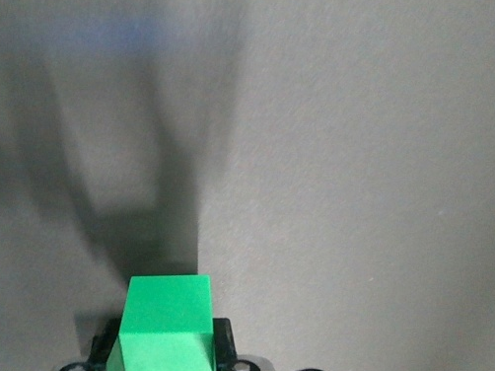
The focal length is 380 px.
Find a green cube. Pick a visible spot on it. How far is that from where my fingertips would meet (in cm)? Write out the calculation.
Where the fingertips would meet: pixel (169, 357), depth ≈ 16.4 cm
Green cube: pixel (167, 332), depth ≈ 14.1 cm
Ahead = object depth - fingertip depth = 14.1 - 16.4 = -2.3 cm
Right of the fingertips ≈ 0.1 cm
Down from the fingertips ≈ -1.8 cm
Total distance = sqrt(ahead^2 + right^2 + down^2) = sqrt((-2.3)^2 + 0.1^2 + (-1.8)^2) = 2.9 cm
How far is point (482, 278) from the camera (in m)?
0.21
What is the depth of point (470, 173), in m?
0.17
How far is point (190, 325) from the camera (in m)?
0.14
